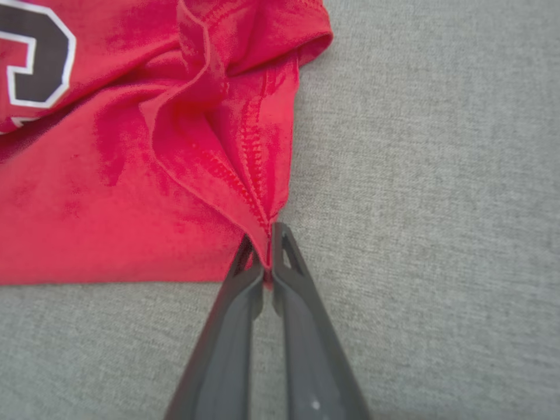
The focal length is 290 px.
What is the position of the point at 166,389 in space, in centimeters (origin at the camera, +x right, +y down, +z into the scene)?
(-4.2, 6.7, 10.2)

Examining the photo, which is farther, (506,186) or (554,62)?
(554,62)

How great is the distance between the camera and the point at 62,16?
11.4cm

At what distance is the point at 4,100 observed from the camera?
0.389 feet

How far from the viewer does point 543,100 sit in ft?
0.440

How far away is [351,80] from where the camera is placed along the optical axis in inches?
5.77

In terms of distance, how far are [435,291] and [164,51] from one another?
0.148 m

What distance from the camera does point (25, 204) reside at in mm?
123

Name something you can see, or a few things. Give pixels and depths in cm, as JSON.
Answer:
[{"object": "garment", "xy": [105, 175], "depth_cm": 12.3}]

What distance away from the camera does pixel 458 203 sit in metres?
0.117

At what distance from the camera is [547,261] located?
107 mm

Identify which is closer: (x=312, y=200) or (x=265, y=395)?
(x=265, y=395)

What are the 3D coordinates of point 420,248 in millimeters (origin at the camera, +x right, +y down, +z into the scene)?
(52, 15, 112)

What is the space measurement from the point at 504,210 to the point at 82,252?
17.2cm

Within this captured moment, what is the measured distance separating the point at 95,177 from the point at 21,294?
0.065m

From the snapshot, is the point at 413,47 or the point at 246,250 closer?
the point at 246,250

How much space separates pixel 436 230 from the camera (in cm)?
11.4
